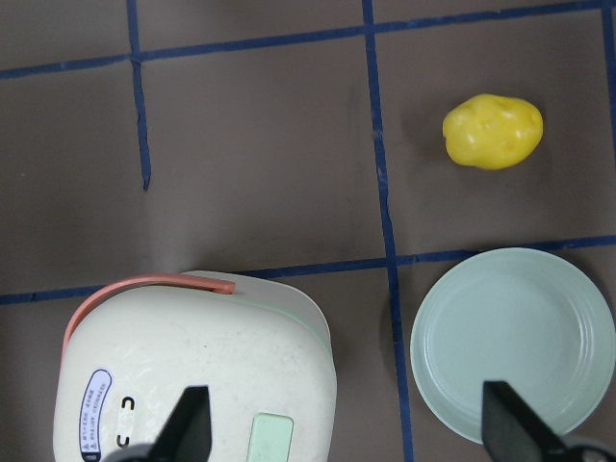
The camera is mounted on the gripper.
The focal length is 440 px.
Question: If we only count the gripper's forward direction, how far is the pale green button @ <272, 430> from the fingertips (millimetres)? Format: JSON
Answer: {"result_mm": 119}

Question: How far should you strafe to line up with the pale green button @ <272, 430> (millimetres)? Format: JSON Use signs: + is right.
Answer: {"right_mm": -36}

